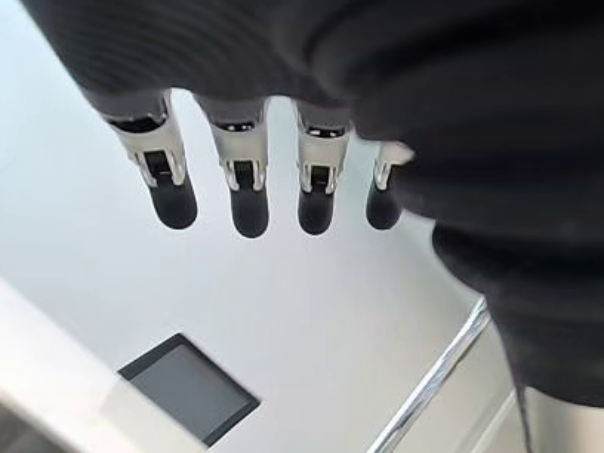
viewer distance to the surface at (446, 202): 6.4 cm
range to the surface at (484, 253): 6.7 cm
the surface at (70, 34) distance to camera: 8.4 cm
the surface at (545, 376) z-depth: 8.0 cm
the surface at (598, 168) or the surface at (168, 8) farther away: The surface at (168, 8)
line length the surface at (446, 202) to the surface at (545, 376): 4.5 cm
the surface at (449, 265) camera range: 7.6 cm
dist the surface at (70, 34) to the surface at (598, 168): 8.3 cm
